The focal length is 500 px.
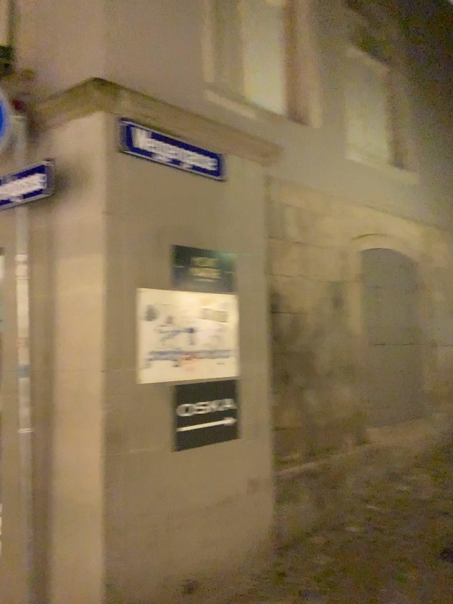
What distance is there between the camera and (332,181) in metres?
4.55

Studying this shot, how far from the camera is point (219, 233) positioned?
3.45 m

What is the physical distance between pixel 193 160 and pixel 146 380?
1.44 m

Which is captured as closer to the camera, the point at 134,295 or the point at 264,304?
the point at 134,295

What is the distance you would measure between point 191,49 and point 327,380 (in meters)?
2.76

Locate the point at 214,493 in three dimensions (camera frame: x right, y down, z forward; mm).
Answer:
(-69, 1255, 3203)

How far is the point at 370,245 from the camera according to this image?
4.83 meters

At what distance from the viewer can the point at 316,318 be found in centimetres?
420

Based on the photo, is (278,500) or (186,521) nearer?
(186,521)

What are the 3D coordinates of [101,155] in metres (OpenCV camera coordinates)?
(-0.72, -0.82, 2.94)

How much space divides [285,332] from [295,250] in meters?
0.69

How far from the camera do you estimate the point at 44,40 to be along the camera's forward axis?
3.59m

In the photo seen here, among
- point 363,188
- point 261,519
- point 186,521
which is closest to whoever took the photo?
point 186,521

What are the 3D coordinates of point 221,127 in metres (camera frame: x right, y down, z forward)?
(-0.03, -1.18, 3.53)

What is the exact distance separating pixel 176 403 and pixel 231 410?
1.50 feet

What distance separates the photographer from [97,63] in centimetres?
334

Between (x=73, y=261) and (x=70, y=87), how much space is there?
1198mm

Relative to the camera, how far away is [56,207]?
320 cm

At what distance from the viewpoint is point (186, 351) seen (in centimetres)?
317

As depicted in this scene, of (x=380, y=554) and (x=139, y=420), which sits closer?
(x=139, y=420)

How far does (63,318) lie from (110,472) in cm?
96

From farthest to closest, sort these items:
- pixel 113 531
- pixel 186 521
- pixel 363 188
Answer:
1. pixel 363 188
2. pixel 186 521
3. pixel 113 531

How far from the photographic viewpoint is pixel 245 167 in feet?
12.0
